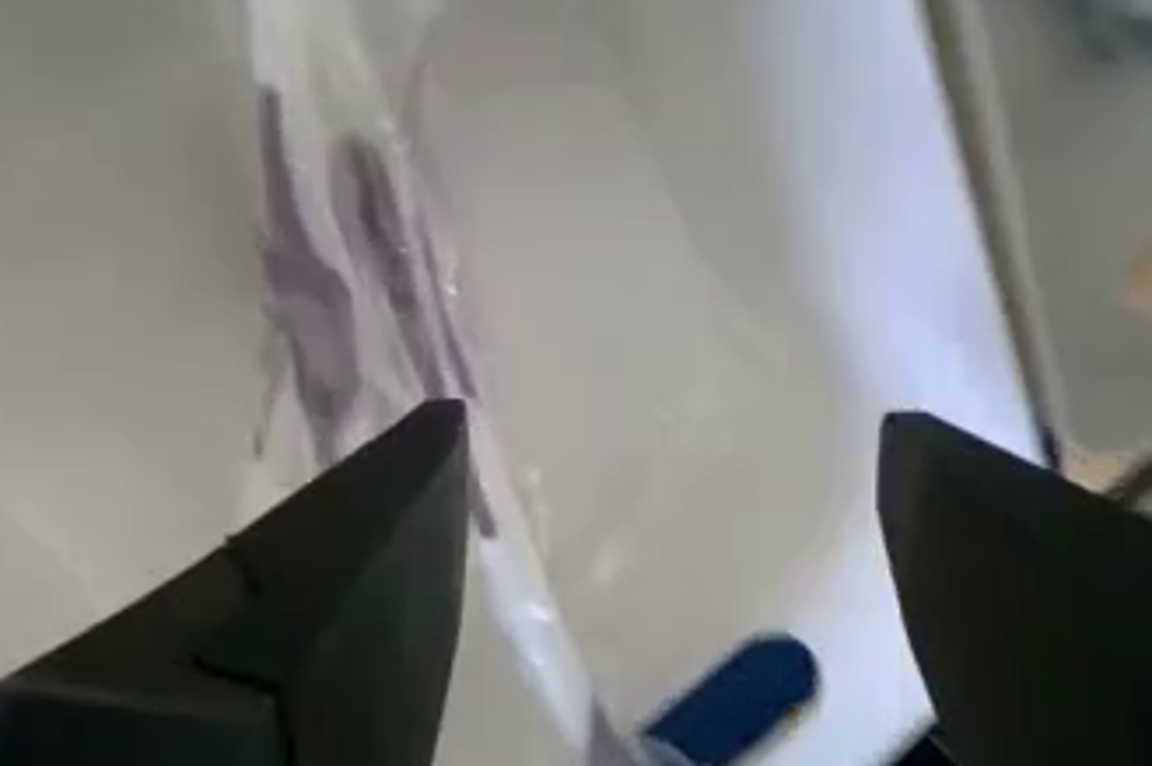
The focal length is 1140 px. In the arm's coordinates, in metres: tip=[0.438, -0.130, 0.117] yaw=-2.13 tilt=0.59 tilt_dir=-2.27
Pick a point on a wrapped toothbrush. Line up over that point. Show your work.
Wrapped toothbrush: at (362, 215)
Spot straight below the gripper: (321, 180)
Error right in the image ≈ 0.006 m
Error up in the image ≈ -0.007 m
Image right, in the arm's axes = (cos(yaw), sin(yaw)) = (cos(-2.13), sin(-2.13)) = (-0.531, -0.848)
Image up, in the arm's axes = (-sin(yaw), cos(yaw)) = (0.848, -0.531)
Move = error right × image right + error up × image up = 0.006 × (-0.531, -0.848) + (-0.007) × (0.848, -0.531) = (-0.009, -0.001) m
Target = tip + move = (0.438, -0.130) + (-0.009, -0.001) = (0.429, -0.131) m
Distance to move = √((-0.009)² + (-0.001)²) = 0.009 m
Lined up already (within 0.02 m)? 0.009 < 0.02, so yes
